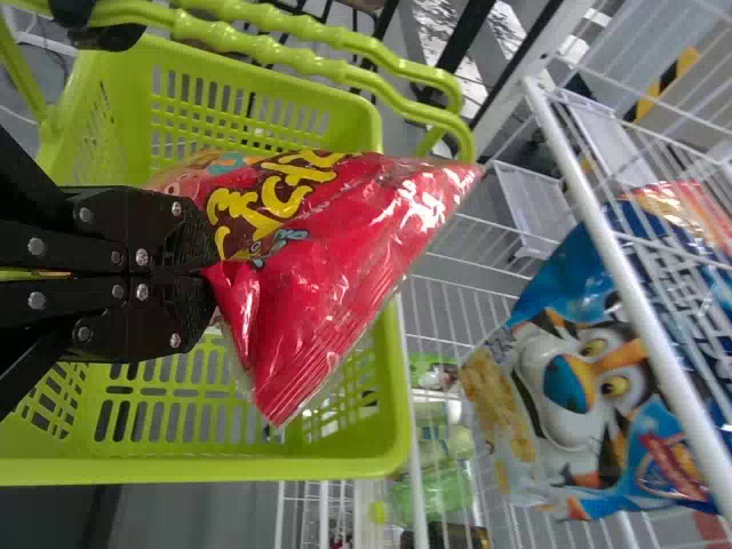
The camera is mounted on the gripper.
Q1. What's the range from the camera to the spot at (397, 29)?
A1. about 9.0 ft

Q2. Tell me the distance from the camera to the spot at (543, 205).
A2. about 6.5 ft

Q3. How far is the spot at (543, 205) away from the spot at (480, 114)?
A3. about 1.8 ft

Q4. Please determine how far apart the spot at (407, 92) and the spot at (665, 80) are.
A4. about 3.7 ft

Q5. Tell me: the spot at (407, 92) or the spot at (646, 81), which is nearer the camera?
A5. the spot at (646, 81)

Q6. Where along the depth axis is the spot at (533, 161), counting from the camera?
A6. about 7.7 ft

